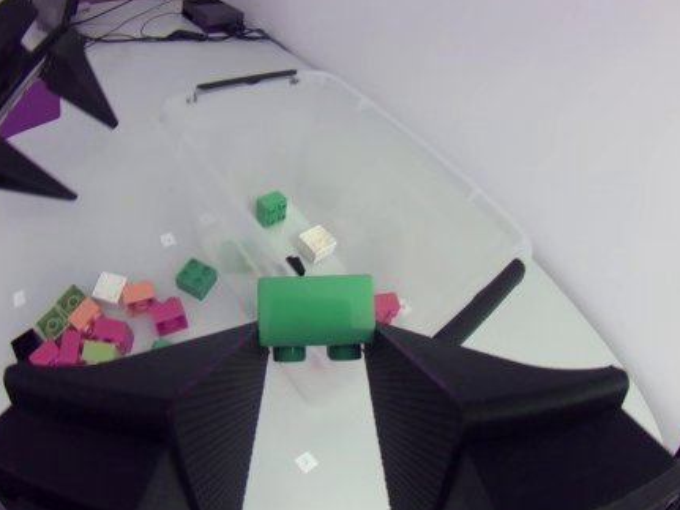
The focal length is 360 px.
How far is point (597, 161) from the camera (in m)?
0.386
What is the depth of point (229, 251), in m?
0.302
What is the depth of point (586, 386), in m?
0.038
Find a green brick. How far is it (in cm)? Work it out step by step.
Location: (314, 307)
Edges: (257, 318), (376, 318)
Span in the image = 376 − 257 = 119 px
Real span ≈ 3.2 cm
Depth = focal length × real span ÷ span in the image = 360 × 3.2 ÷ 119 = 9.7 cm
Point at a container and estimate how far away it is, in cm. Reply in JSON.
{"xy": [439, 182], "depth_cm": 29.4}
